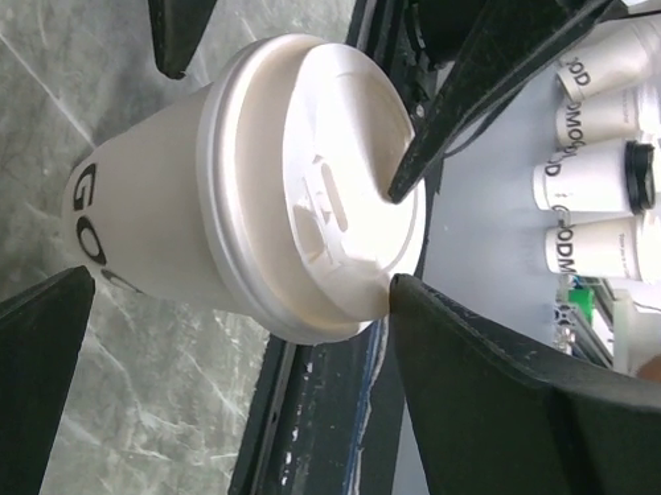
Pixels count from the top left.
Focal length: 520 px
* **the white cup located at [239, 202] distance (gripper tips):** 4 centimetres
